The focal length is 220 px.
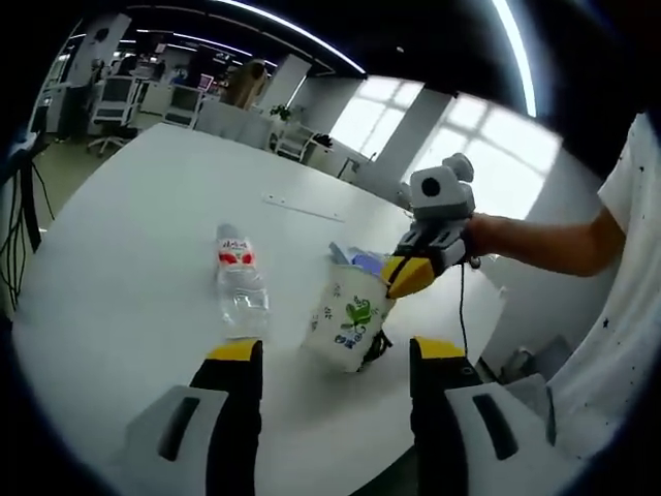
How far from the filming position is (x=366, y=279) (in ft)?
0.580

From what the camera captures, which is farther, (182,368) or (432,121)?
(432,121)

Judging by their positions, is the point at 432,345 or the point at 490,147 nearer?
the point at 432,345

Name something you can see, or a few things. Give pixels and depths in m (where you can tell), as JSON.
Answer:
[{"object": "water bottle", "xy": [239, 279]}, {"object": "thin pale strip", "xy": [301, 208], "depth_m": 0.613}, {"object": "paper cup", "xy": [348, 327], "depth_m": 0.165}]

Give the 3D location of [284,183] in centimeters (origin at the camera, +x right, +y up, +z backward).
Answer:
(-18.1, 21.7, -72.1)

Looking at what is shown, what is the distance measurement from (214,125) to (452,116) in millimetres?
3019

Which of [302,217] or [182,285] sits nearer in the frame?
[182,285]

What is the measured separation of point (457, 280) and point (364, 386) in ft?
2.779

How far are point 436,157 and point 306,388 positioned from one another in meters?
3.103

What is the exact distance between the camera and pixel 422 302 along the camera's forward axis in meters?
0.527

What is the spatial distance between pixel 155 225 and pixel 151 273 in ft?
0.339

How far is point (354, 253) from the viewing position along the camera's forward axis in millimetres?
518

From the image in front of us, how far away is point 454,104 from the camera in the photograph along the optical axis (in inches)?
92.59

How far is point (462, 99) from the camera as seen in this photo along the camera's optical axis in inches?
88.65

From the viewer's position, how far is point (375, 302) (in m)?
0.174

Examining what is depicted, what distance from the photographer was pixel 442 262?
198 mm

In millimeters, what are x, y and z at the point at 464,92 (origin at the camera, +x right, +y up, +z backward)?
(1856, 2228, -2163)

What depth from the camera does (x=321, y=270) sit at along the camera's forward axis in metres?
0.412
